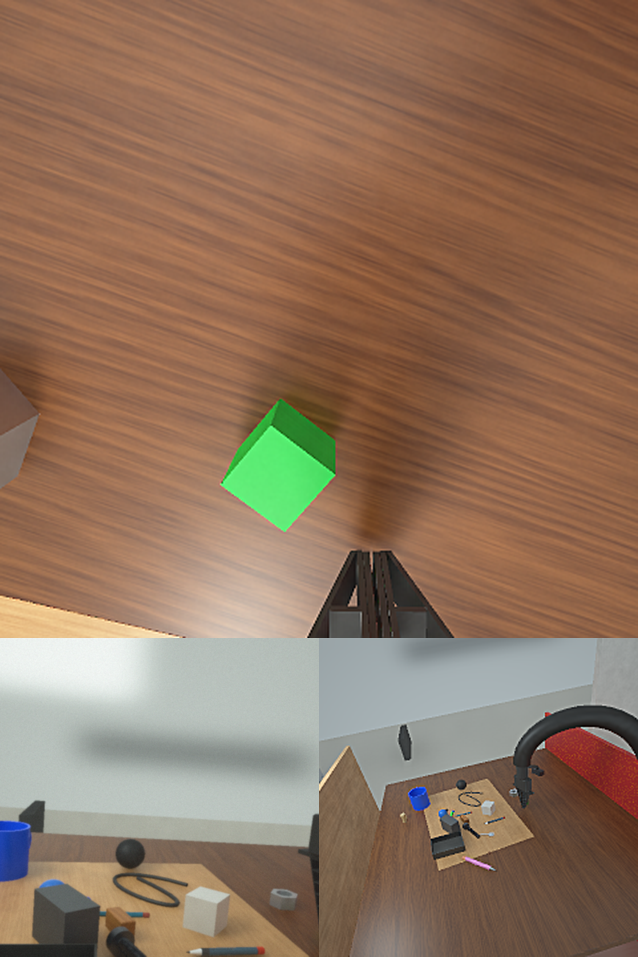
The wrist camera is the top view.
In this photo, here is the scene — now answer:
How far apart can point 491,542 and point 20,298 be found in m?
0.16

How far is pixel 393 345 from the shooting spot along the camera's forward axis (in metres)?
0.14

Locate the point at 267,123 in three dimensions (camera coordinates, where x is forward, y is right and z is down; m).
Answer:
(0.126, -0.014, -0.052)

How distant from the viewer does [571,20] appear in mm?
120

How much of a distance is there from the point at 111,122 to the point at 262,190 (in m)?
0.04

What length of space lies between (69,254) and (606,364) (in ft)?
0.51

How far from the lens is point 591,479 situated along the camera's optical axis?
13.9 centimetres

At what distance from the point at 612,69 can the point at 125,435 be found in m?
0.17

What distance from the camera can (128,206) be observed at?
0.430 ft

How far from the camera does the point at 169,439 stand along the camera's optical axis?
0.14m

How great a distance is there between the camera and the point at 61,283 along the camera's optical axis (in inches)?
5.33

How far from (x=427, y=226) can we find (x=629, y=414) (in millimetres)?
82

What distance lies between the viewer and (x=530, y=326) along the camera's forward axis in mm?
132

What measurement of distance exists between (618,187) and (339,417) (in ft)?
0.33

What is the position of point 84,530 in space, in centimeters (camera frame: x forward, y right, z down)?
(14.7, -7.4, 6.7)

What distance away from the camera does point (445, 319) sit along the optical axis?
0.436ft

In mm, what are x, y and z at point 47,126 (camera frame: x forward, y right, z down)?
(129, -73, -51)

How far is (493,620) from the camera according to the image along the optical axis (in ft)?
0.48
